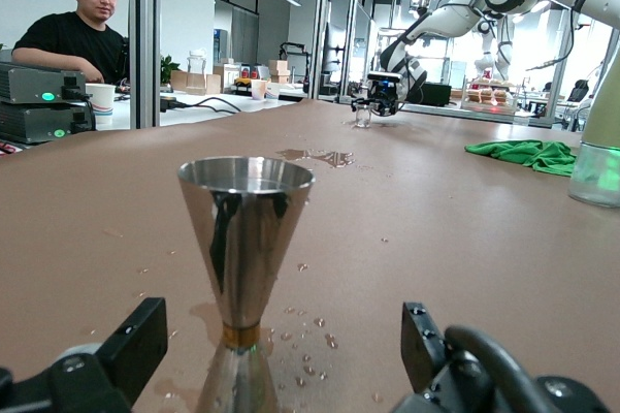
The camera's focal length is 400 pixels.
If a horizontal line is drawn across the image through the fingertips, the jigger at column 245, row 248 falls above it.
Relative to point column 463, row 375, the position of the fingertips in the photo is higher.
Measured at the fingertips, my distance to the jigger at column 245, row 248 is 54 mm.
